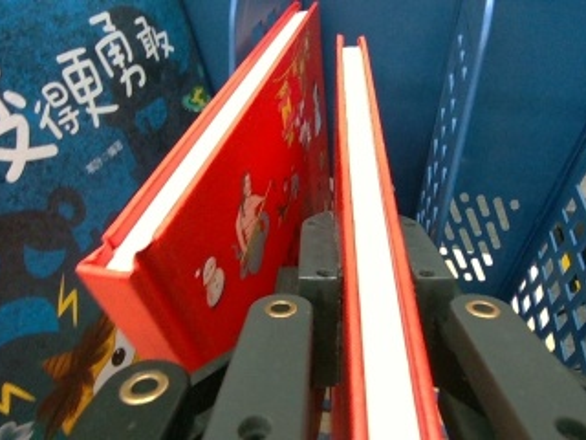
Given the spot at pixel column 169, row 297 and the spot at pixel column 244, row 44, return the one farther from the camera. The spot at pixel column 244, row 44.
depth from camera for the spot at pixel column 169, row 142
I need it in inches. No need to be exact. ~9in.
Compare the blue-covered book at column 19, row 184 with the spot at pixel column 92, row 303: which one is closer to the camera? The blue-covered book at column 19, row 184.
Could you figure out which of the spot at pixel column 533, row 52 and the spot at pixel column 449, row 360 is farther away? The spot at pixel column 533, row 52.
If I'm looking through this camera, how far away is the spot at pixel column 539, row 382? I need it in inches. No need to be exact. ~2in.
